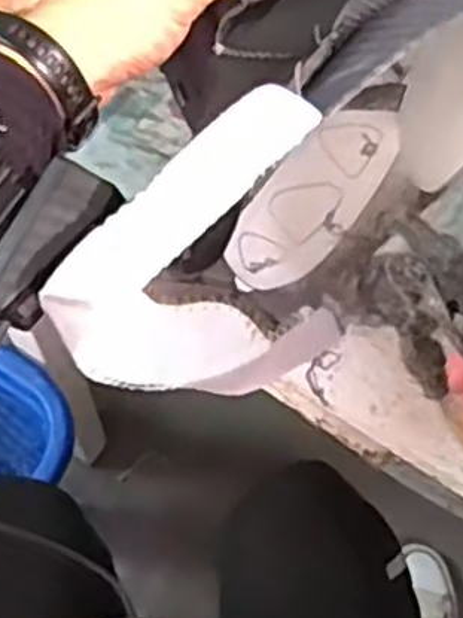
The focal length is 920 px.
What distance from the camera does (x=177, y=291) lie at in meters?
0.443

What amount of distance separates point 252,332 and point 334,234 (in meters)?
0.077

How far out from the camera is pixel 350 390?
47.2 centimetres

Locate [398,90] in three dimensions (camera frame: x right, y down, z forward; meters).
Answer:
(0.095, -0.124, 0.516)

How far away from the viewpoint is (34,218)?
38.4 centimetres

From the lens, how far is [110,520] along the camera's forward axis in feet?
3.962

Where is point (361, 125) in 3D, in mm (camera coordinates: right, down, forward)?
(74, -104, 519)

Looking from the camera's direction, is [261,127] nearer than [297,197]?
Yes

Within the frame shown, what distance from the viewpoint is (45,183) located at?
0.386m

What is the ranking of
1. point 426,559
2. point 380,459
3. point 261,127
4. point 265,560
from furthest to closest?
point 426,559 → point 265,560 → point 380,459 → point 261,127

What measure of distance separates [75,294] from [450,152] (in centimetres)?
24.2

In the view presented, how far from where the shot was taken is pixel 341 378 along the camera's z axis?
47.4 centimetres

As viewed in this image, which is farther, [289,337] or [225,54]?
[289,337]

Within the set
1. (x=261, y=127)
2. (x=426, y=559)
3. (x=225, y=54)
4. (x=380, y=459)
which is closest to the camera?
(x=261, y=127)

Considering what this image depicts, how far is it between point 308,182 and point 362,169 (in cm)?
3.5

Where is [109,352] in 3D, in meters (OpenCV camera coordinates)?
(-0.054, 0.019, 0.416)

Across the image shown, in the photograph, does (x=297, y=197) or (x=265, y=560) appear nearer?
(x=297, y=197)

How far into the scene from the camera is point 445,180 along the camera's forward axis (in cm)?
50.8

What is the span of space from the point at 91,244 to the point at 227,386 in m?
0.140

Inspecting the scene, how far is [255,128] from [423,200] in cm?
20.1

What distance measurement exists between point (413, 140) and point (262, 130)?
19.6cm

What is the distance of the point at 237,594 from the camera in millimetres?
713

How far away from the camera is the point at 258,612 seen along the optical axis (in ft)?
2.309
